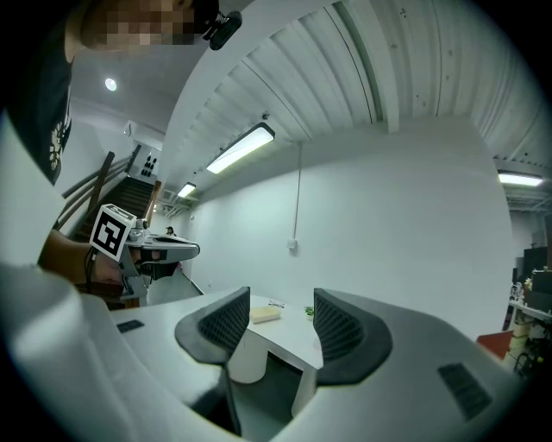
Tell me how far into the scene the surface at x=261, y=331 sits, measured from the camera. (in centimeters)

67 centimeters

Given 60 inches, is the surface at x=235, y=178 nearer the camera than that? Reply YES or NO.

NO

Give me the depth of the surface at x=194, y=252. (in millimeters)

231 millimeters

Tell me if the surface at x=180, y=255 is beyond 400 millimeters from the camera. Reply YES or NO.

NO

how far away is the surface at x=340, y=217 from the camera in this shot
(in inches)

41 inches

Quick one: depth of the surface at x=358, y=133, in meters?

1.07 meters

